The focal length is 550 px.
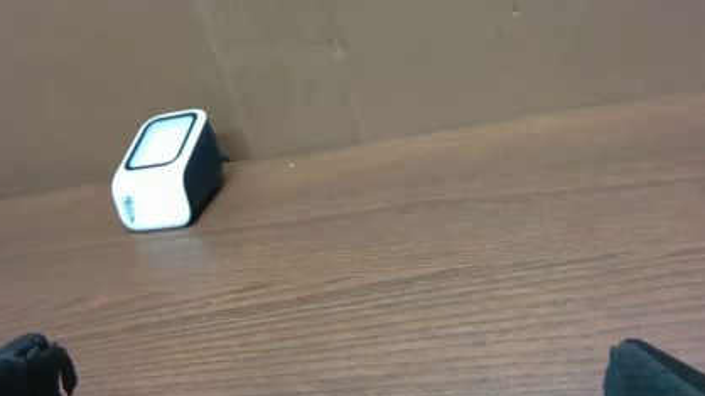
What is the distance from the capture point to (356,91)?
63.1cm

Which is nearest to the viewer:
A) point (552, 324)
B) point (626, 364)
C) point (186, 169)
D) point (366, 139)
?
point (626, 364)

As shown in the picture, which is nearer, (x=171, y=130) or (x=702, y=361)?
(x=702, y=361)

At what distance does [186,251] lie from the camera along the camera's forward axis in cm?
53.7

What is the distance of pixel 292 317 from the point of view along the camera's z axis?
0.41 m

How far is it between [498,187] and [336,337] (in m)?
0.21

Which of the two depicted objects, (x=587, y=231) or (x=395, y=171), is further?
(x=395, y=171)

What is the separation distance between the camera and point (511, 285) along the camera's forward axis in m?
0.38

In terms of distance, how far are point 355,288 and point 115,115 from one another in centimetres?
47.2

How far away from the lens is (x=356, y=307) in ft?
1.31

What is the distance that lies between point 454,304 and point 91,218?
489 mm

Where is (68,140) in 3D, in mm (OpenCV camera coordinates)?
(-401, -81, 760)

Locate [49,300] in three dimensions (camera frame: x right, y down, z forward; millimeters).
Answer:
(-288, 97, 520)

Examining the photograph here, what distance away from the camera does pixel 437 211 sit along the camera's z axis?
1.595 ft

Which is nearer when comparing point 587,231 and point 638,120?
point 587,231

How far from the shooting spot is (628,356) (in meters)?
0.09

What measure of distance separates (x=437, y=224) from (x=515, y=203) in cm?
6.8

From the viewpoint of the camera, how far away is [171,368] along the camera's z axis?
0.40m

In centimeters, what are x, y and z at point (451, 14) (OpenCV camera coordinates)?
(10.4, -19.3, 56.5)

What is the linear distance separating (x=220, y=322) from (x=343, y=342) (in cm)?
10.9

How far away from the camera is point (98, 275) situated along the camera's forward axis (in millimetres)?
541

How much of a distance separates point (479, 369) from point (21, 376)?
11.06 inches

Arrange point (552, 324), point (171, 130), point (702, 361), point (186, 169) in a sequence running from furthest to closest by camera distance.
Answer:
point (171, 130) → point (186, 169) → point (552, 324) → point (702, 361)
